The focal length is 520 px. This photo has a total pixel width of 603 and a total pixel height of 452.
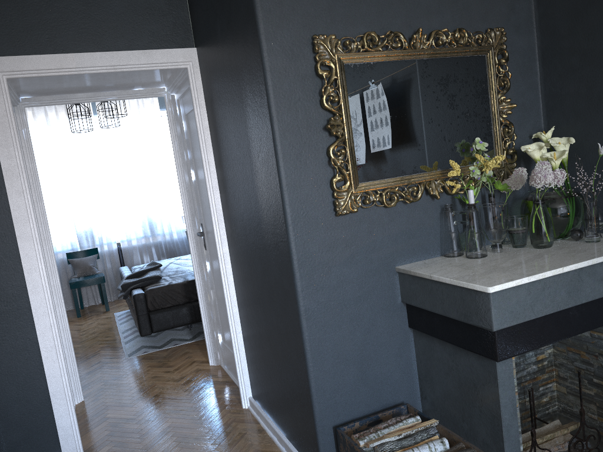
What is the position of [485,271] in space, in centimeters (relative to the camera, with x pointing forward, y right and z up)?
(213, 75, -15)

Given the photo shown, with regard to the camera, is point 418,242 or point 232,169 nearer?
point 418,242

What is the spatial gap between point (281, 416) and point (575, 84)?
225 cm

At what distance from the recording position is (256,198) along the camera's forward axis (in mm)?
2546

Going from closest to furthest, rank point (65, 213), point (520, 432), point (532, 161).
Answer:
point (520, 432) → point (532, 161) → point (65, 213)

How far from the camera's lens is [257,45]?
216 centimetres

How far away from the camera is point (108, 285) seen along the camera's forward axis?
7.31 m

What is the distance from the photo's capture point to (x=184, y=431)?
3.20 metres

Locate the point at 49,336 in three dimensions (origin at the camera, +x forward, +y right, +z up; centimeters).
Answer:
(290, -140, -57)

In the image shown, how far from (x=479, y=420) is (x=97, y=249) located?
615cm

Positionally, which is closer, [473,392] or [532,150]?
[473,392]

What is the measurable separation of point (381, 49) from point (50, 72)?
1.80m

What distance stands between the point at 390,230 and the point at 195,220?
210 cm

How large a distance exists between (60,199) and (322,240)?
584 cm

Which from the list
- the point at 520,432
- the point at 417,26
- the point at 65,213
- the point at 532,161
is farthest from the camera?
the point at 65,213

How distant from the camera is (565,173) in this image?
2273mm

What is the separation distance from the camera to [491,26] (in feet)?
8.43

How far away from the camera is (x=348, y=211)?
229 cm

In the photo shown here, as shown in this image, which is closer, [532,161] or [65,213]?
[532,161]

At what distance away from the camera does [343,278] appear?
92.1 inches

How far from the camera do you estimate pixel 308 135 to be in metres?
2.23

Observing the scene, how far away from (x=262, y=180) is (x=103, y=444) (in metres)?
1.99

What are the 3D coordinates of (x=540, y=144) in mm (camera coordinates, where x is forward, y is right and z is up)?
(2526, 1155, 435)
